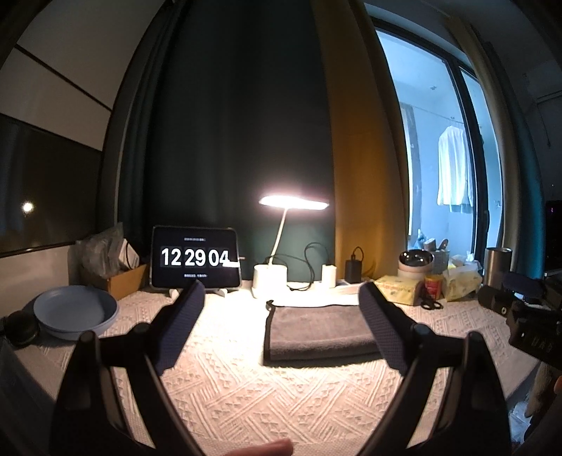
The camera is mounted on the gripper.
> Say the depth of the lit desk lamp near x=293, y=203. Reply in plain English.
Somewhere near 19.0 inches.
> Camera distance of the tablet clock near x=195, y=258? Reply in plain English.
Approximately 21.7 inches.
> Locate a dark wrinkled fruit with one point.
No dark wrinkled fruit in view, so I can't say.
> Does the photo show a white textured tablecloth? Reply YES or NO.
YES
> what is distance of the spot at pixel x=214, y=258 to the camera
Reply in plain English.
22.6 inches, roughly.
